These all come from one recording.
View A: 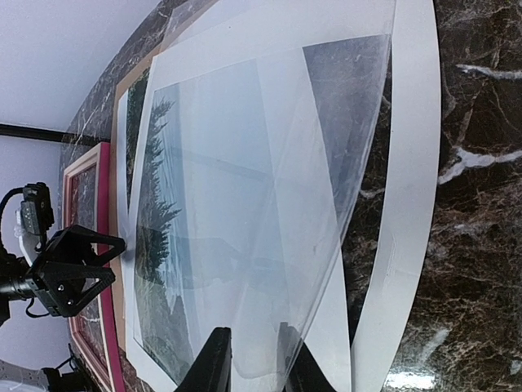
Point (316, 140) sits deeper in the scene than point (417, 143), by 1.4 inches.
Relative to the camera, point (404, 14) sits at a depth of 4.6 inches.
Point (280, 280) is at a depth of 6.5 inches.
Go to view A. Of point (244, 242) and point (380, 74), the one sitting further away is point (244, 242).
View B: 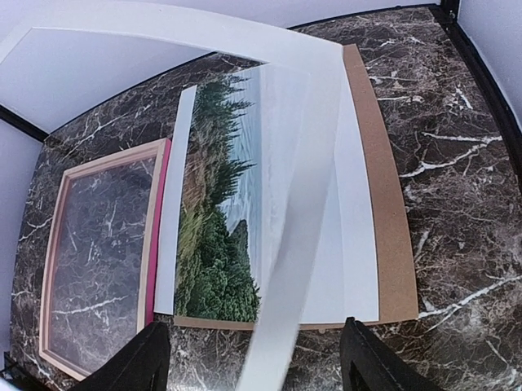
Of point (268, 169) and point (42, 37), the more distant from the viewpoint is point (42, 37).
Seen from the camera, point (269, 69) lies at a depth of 17.0 inches.
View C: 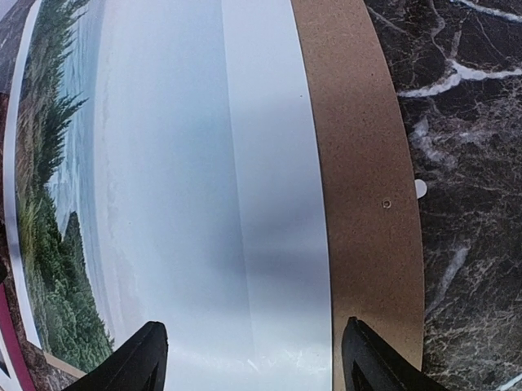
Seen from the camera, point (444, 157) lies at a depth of 3.9 inches.
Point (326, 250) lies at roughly 4.5 inches from the camera.
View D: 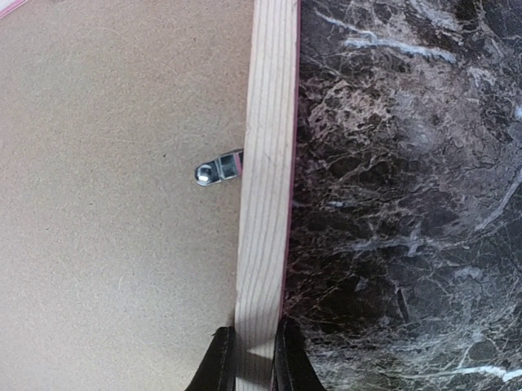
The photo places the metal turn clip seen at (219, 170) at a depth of 3.8 inches.
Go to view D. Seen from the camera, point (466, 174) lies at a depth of 3.4 inches.
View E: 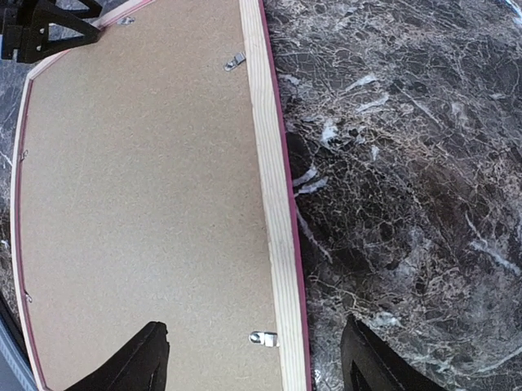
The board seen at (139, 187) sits 7.7 inches from the camera.
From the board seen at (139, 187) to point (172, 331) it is 4.2 inches.
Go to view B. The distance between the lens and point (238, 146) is 15.7 inches.
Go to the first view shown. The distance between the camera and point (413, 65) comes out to 4.6 inches.
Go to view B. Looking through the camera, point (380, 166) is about 12.2 inches away.
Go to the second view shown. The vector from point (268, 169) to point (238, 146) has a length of 2.5 inches.
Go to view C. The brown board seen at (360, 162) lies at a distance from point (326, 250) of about 1.5 inches.
